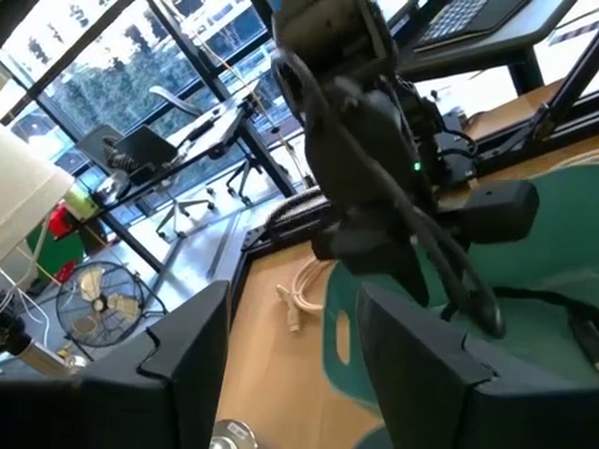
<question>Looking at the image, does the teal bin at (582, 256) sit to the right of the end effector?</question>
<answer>Yep</answer>
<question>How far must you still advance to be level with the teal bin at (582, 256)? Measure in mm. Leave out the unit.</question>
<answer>255</answer>
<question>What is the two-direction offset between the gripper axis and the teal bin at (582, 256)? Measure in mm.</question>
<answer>right 303, down 100</answer>
